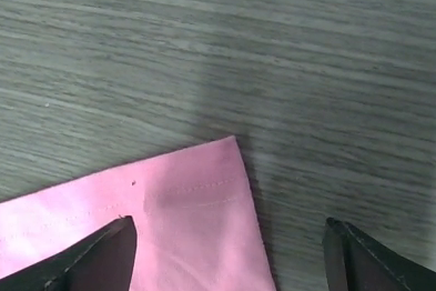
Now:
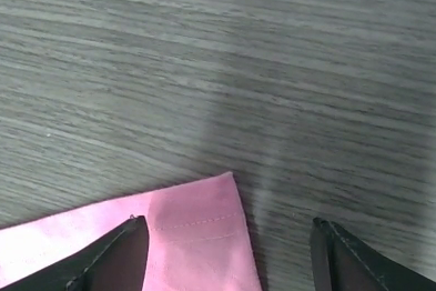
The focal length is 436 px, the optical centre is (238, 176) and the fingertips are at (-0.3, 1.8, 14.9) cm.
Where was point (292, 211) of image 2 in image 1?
[296, 175]
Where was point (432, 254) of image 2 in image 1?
out of view
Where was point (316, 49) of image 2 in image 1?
[319, 8]
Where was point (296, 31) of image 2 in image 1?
out of view
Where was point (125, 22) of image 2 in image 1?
out of view
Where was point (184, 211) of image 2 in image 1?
[186, 176]
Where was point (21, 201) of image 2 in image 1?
[21, 174]
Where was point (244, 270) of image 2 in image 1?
[249, 236]
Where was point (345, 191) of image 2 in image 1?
[350, 153]
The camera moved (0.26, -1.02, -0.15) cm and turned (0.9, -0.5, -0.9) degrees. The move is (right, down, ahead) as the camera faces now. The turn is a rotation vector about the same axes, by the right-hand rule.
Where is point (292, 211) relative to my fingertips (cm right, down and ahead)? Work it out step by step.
Match in image 1: (296, 175)
Lens distortion: small
With the camera's turn undone = (296, 175) rotated by (-0.9, 0.5, 0.9) degrees = (300, 183)
Shift in y = 183 - 211 = -28 px
Pixels from centre = 183 - 176 = 7 px
Depth = (focal length * move down - pixels from centre * move ahead) / shift = (436 * (-1.02) - 7 * (-0.15)) / (-28) = (-444.72 - (-1.05)) / (-28) = -443.67 / (-28) = 15.8 cm
Right of the camera = (x - centre x) * depth / focal length = (292 - 238) * 15.8 / 436 = 2.0 cm
Down from the camera = (y - centre y) * depth / focal length = (211 - 176) * 15.8 / 436 = 1.3 cm
From the fingertips = (right, down, depth) - fingertips = (2.0, 1.3, 15.8) - (-0.3, 1.8, 14.9) = (2.3, -0.5, 0.9) cm
If I closed now, would that point be between the fingertips? maybe
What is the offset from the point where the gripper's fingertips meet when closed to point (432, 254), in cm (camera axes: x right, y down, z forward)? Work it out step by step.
Match in image 1: out of view, so can't triangulate
Estimated depth: about 14.5 cm
Right of the camera = (x - centre x) * depth / focal length = (432 - 238) * 14.5 / 436 = 6.5 cm
Down from the camera = (y - centre y) * depth / focal length = (254 - 176) * 14.5 / 436 = 2.6 cm
From the fingertips = (right, down, depth) - fingertips = (6.5, 2.6, 14.5) - (-0.3, 1.8, 14.9) = (6.8, 0.8, -0.4) cm
If I closed now, would that point be between the fingertips? no
